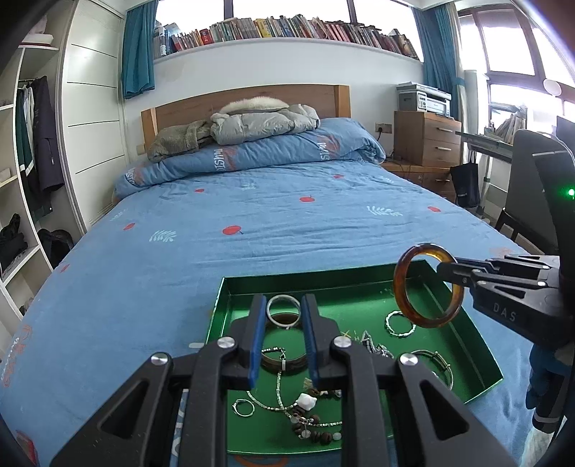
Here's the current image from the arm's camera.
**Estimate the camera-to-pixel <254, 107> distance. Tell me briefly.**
Pixel <254, 107> has a depth from the camera of 41.9 inches.

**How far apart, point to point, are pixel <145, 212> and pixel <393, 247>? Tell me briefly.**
A straight line from pixel <145, 212> to pixel <393, 247> would be 30.2 inches long.

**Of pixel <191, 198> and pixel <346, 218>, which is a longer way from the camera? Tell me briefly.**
Of pixel <191, 198> and pixel <346, 218>, the one with the larger depth is pixel <191, 198>.

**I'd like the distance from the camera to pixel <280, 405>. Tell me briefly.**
From the lens, pixel <280, 405> is about 6.4 inches away.

